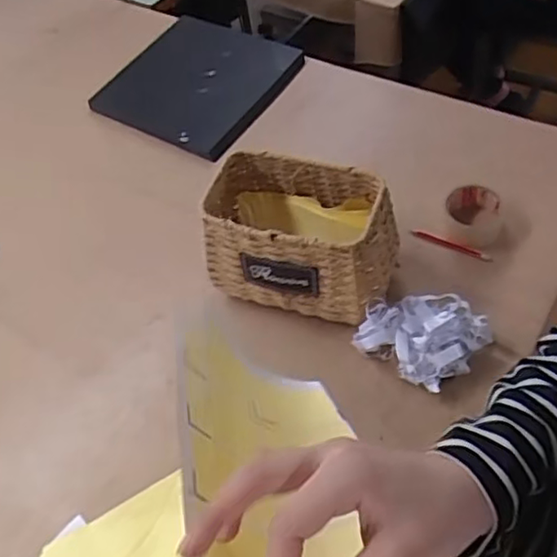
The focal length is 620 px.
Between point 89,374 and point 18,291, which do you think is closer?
point 89,374

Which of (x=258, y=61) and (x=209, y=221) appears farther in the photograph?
(x=258, y=61)

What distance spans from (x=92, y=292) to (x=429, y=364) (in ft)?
1.591

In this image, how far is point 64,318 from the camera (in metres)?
0.912

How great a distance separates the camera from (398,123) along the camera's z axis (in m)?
1.013

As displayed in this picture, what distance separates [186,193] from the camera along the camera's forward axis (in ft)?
3.384

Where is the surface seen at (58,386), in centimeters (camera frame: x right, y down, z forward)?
(-29.8, 14.5, 86.8)

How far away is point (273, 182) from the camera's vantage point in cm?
87.0

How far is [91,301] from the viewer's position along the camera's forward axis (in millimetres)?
906

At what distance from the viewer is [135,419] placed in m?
0.797

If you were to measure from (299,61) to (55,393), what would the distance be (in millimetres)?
721

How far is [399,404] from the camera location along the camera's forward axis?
0.777 meters

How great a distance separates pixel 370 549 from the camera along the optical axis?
0.299 metres

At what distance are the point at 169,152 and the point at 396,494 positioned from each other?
0.886 m

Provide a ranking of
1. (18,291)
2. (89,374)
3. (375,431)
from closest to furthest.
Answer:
(375,431)
(89,374)
(18,291)

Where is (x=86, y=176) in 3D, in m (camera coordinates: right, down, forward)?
(-0.321, -0.171, 1.045)

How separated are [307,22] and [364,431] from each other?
1561mm

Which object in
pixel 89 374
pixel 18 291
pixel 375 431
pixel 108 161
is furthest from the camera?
pixel 108 161

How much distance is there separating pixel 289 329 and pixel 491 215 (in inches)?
13.40

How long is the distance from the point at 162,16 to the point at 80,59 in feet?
0.705

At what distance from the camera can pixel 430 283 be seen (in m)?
0.874

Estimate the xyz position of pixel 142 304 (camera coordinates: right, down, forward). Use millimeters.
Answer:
(-194, 36, 902)

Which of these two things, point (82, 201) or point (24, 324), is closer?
point (24, 324)
